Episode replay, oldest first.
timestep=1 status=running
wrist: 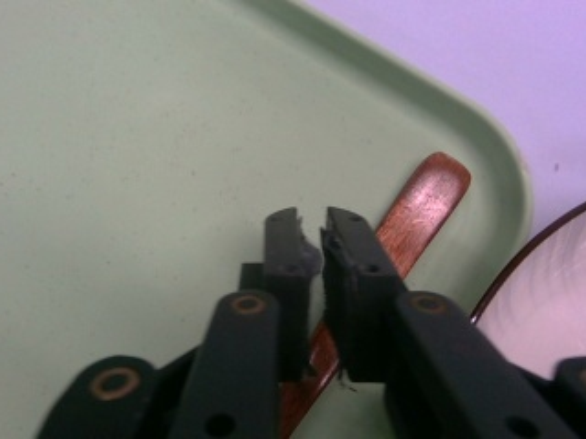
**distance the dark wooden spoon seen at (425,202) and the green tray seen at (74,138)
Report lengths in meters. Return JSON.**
{"result_m": 0.118}

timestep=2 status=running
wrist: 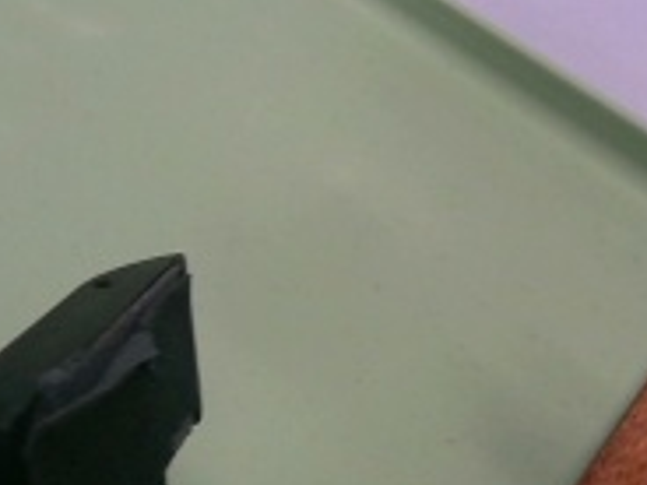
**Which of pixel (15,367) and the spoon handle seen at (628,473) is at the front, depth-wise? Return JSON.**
{"result": "pixel (15,367)"}

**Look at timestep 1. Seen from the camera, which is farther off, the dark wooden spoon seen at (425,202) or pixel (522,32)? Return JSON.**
{"result": "pixel (522,32)"}

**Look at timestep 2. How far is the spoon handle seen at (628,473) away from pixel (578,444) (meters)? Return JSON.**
{"result_m": 0.012}

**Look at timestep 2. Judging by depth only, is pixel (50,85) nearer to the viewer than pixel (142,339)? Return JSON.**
{"result": false}

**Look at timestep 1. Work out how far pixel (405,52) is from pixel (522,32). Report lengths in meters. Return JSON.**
{"result_m": 0.045}

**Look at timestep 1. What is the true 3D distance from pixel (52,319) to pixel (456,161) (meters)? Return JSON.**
{"result_m": 0.135}

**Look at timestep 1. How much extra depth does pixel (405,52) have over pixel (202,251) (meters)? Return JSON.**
{"result_m": 0.023}

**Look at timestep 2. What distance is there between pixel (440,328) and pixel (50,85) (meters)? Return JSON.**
{"result_m": 0.121}

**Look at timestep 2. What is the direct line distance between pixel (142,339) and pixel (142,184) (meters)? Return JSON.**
{"result_m": 0.115}

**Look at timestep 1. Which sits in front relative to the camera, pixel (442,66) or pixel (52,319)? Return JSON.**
{"result": "pixel (52,319)"}

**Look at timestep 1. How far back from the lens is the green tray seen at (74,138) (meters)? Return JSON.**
{"result_m": 0.133}

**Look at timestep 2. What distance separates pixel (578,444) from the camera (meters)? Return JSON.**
{"result_m": 0.150}

